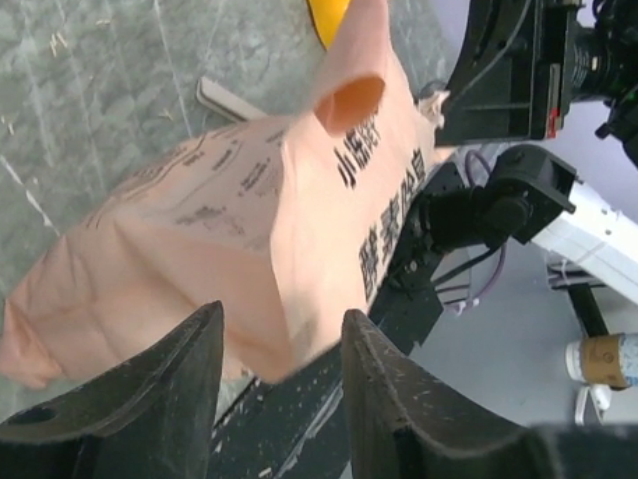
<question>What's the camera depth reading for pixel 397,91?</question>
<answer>roughly 8.6 inches</answer>
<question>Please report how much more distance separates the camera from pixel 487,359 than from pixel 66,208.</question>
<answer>roughly 13.8 inches</answer>
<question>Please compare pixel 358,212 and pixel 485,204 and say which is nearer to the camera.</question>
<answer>pixel 358,212</answer>
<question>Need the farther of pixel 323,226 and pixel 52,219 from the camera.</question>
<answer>pixel 52,219</answer>
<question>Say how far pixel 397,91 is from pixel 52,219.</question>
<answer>roughly 8.4 inches</answer>
